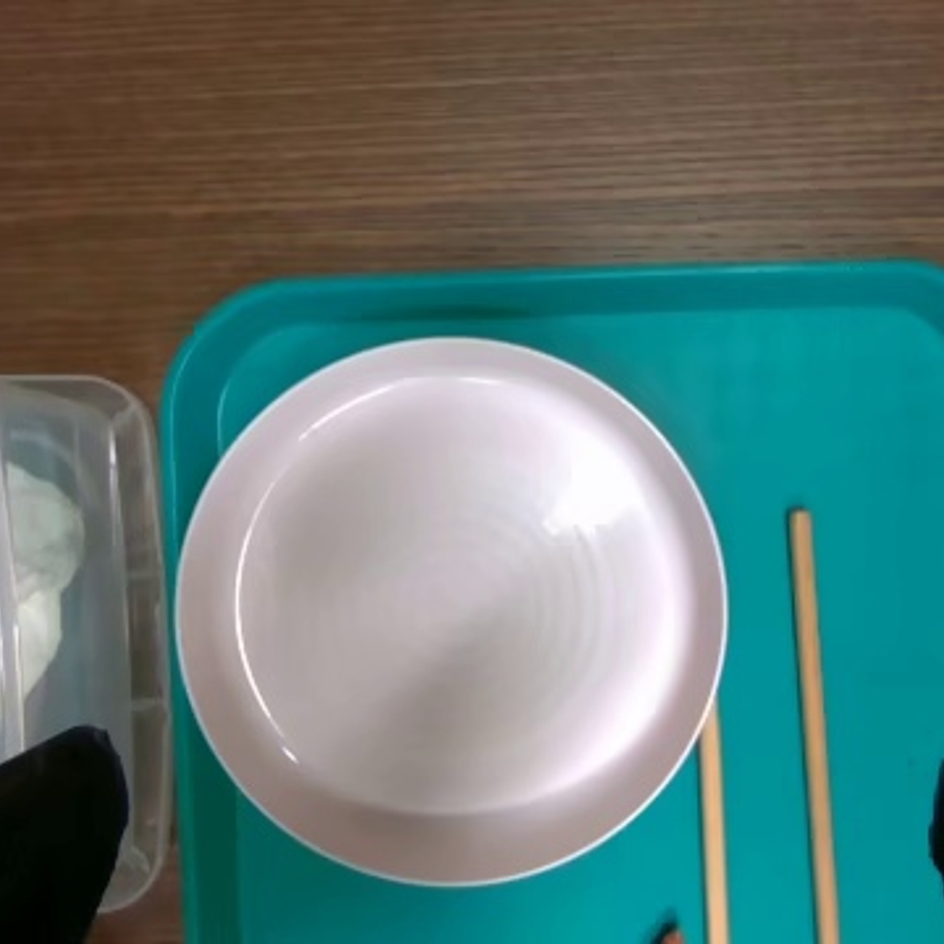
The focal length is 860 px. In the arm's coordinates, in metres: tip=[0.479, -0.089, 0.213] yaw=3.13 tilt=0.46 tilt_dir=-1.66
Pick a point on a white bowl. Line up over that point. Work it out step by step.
White bowl: pixel (452, 607)
Spot straight below the gripper: (507, 567)
Gap right in the image ≈ -0.020 m
Gap up in the image ≈ -0.014 m
Image right, in the arm's axes = (cos(yaw), sin(yaw)) = (cos(3.13), sin(3.13)) = (-1.000, 0.012)
Image up, in the arm's axes = (-sin(yaw), cos(yaw)) = (-0.012, -1.000)
Move = gap right × image right + gap up × image up = -0.020 × (-1.000, 0.012) + (-0.014) × (-0.012, -1.000) = (0.020, 0.014) m
New position = tip + move = (0.479, -0.089) + (0.020, 0.014) = (0.499, -0.075) m
Length of the move = √(0.020² + 0.014²) = 0.024 m
Lined up before the move (within 0.02 m)? 0.024 ≥ 0.02, so no
